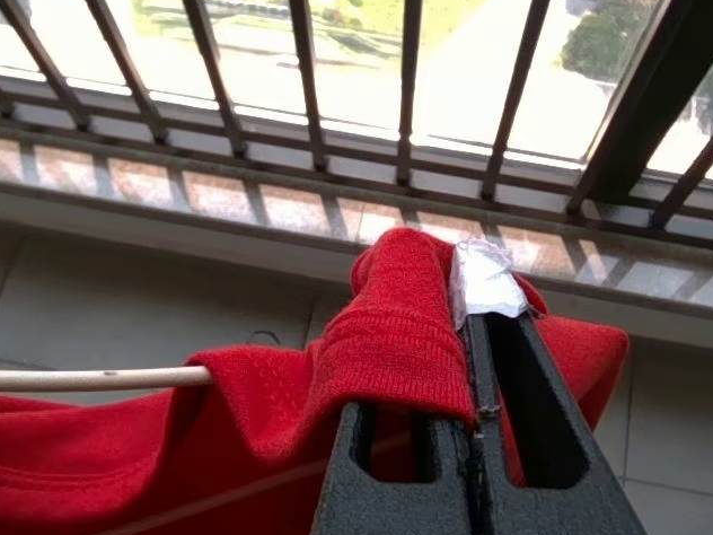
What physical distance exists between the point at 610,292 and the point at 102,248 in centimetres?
98.5

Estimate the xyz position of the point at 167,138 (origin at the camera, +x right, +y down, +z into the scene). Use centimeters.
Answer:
(-31.1, -21.2, 121.3)

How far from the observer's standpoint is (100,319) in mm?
1439

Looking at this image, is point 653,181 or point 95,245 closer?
point 653,181

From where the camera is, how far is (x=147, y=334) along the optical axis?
1.42 metres

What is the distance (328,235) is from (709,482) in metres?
0.78

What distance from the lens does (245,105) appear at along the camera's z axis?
1.18 meters

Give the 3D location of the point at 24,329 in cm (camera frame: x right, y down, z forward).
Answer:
(-65.5, 12.2, 144.8)

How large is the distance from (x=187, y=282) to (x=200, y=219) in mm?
269

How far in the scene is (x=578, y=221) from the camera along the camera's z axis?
110.6cm

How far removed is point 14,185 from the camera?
1.25 m

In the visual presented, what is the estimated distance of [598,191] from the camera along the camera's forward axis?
3.551 ft

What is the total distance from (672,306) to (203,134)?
2.601 ft

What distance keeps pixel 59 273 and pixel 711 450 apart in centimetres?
127.8

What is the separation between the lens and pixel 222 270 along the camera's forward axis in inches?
57.04

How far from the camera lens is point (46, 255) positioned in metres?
1.49

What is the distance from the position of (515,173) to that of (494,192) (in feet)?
0.14

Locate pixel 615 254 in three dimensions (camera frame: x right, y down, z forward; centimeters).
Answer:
(39.8, -2.0, 110.7)

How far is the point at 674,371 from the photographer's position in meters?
1.29
